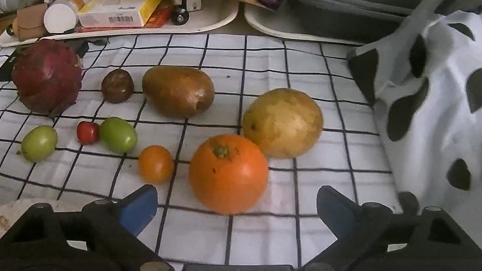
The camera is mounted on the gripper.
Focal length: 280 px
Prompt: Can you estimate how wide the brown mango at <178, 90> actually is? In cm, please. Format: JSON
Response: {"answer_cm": 4.6}

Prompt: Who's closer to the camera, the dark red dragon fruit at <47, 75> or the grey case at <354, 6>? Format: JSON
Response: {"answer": "dark red dragon fruit"}

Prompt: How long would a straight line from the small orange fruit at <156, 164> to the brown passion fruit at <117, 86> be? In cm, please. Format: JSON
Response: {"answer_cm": 10.6}

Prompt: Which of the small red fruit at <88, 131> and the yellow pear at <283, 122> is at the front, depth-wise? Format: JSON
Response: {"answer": "yellow pear"}

